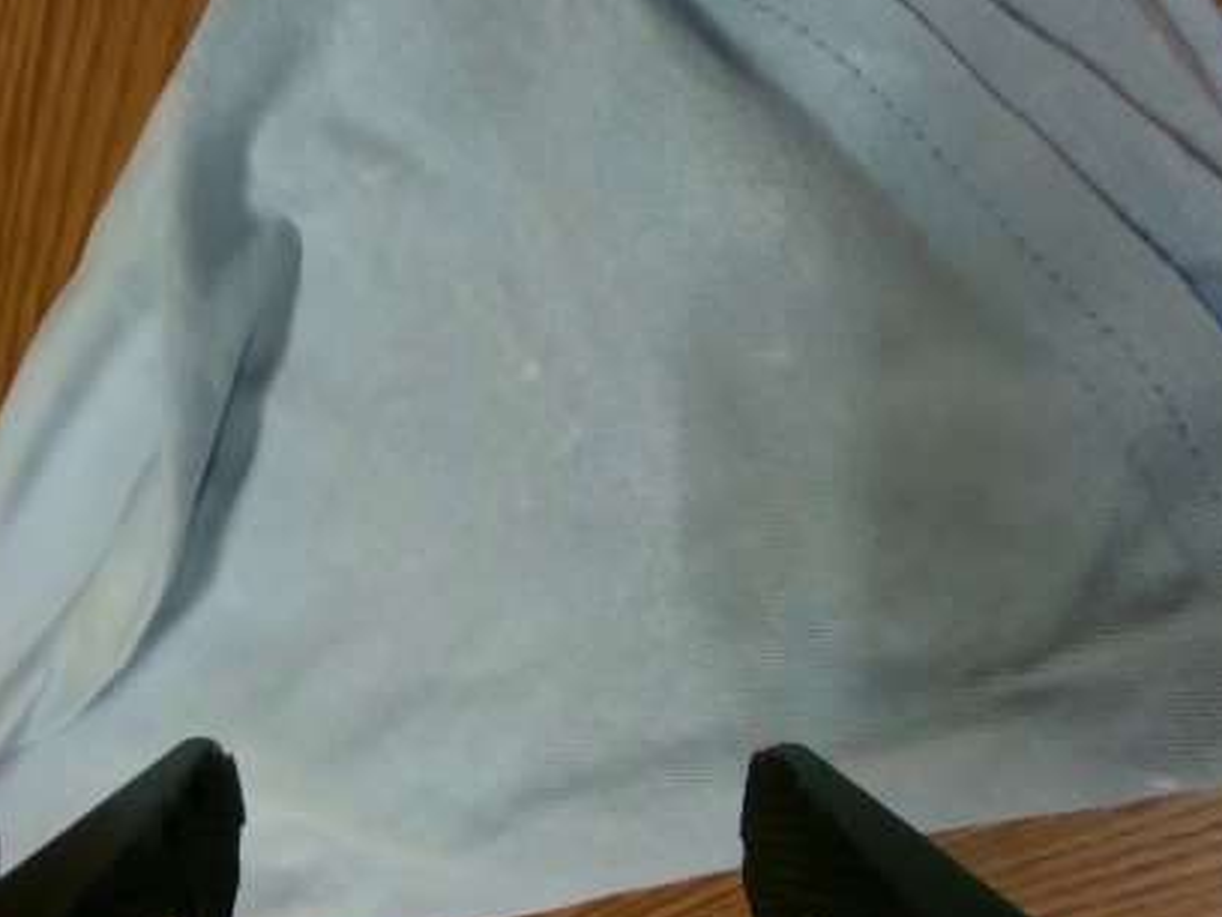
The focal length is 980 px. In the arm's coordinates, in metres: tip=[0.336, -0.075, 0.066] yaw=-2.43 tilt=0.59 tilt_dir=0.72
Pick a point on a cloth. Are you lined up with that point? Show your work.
Cloth: at (747, 346)
Where the gripper would land: (760, 491)
Offset right in the picture ≈ -0.005 m
Offset up in the picture ≈ 0.023 m
Picture right, in the arm's axes = (cos(yaw), sin(yaw)) = (cos(-2.43), sin(-2.43)) = (-0.757, -0.653)
Picture up, in the arm's axes = (-sin(yaw), cos(yaw)) = (0.653, -0.757)
Move = offset right × picture right + offset up × picture up = -0.005 × (-0.757, -0.653) + 0.023 × (0.653, -0.757) = (0.019, -0.014) m
Goal = tip + move = (0.336, -0.075) + (0.019, -0.014) = (0.355, -0.089) m
Length of the move = √(0.019² + (-0.014)²) = 0.024 m
Lined up (within 0.02 m)? 0.024 ≥ 0.02, so no
